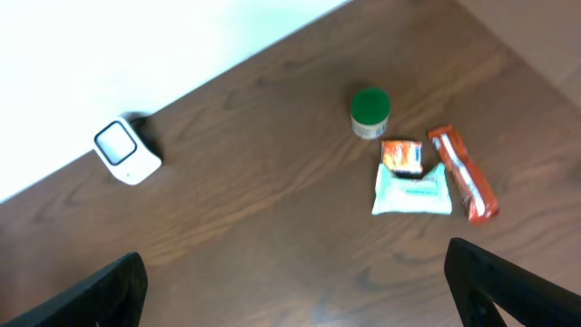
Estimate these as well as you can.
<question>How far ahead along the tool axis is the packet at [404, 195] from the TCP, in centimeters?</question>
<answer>35.8</answer>
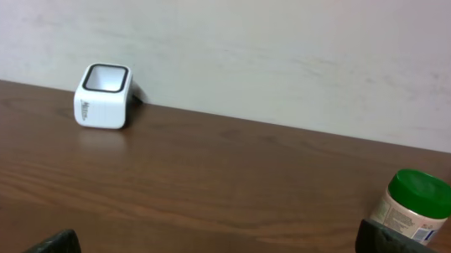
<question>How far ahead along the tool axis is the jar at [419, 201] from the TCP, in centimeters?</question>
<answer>17.9</answer>
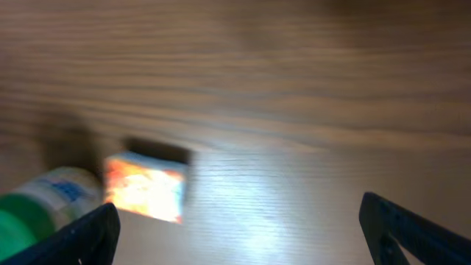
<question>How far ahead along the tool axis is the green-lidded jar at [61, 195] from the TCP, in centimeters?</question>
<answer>9.5</answer>
